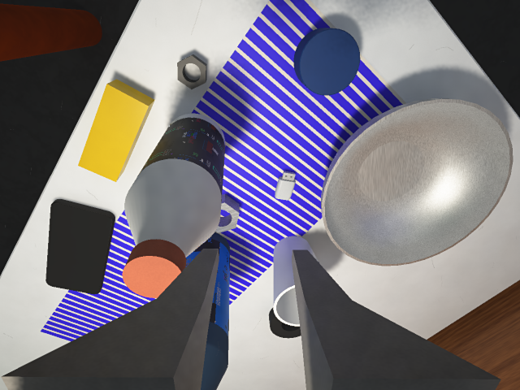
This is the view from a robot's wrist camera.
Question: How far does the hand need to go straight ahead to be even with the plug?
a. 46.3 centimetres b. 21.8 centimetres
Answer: b. 21.8 centimetres

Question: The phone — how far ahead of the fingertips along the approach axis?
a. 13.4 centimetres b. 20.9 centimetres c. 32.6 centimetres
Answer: b. 20.9 centimetres

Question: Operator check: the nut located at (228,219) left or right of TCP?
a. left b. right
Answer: a. left

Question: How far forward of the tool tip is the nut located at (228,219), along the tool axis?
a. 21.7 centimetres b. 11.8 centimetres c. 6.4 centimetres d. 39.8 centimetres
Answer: a. 21.7 centimetres

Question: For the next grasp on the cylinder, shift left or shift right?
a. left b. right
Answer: b. right

